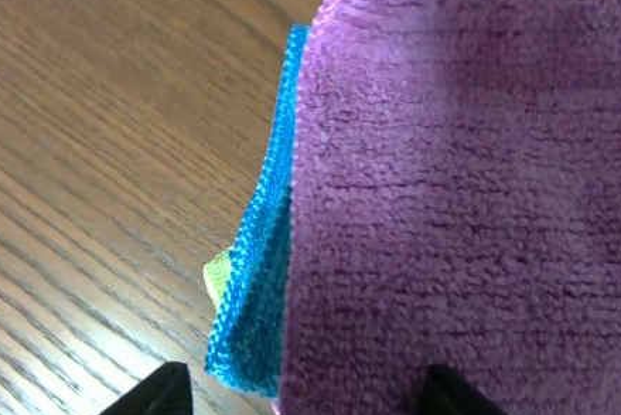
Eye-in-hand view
Point the gripper at the cloth @ (522, 157): going by the camera picture, up or down? Answer: Up
Is the cloth @ (522, 157) found on the right side of the jaws from the camera's view? Answer: Yes
What advance is still needed to bring the fingertips level with the cloth @ (522, 157), in inches? Answer: 1.1 in
